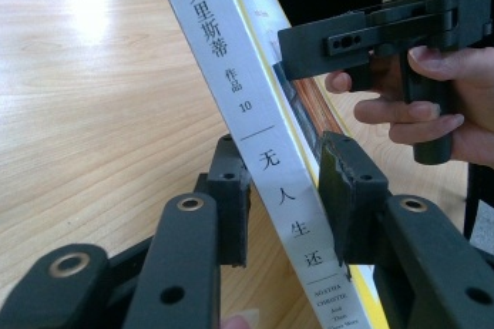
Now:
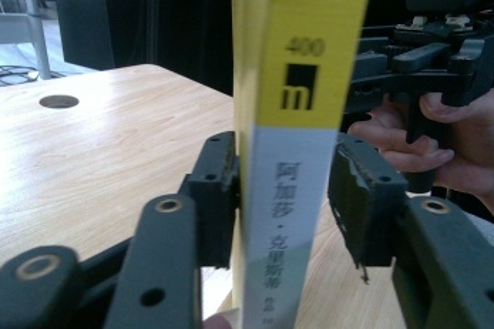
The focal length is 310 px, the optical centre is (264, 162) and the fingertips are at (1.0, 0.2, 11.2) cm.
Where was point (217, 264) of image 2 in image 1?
[430, 45]
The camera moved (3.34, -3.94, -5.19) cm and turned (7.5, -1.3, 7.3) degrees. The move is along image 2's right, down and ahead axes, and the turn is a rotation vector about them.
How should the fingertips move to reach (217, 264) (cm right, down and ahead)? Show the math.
Same point in image 1: (430, 45)
Lens distortion: small
With the camera's turn undone = (430, 45) rotated by (-7.5, 1.3, -7.3) degrees = (418, 69)
Disparity in x = 418 - 217 = 201 px
Pixels from centre = 418 - 264 = 154 px
Depth = (focal length * move right - pixels from centre * move ahead) / disparity = (310 * 3.34 - 154 * (-5.19)) / 201 = (1035.4 - (-799.26)) / 201 = 1834.66 / 201 = 9.1 cm
Right of the camera = (x - centre x) * depth / focal length = (217 - 264) * 9.1 / 310 = -1.4 cm
Down from the camera = (y - centre y) * depth / focal length = (264 - 162) * 9.1 / 310 = 3.0 cm
From the fingertips = (right, down, depth) - fingertips = (-1.4, 3.0, 9.1) - (1.0, 0.2, 11.2) = (-2.4, 2.8, -2.1) cm
Between the fingers? no
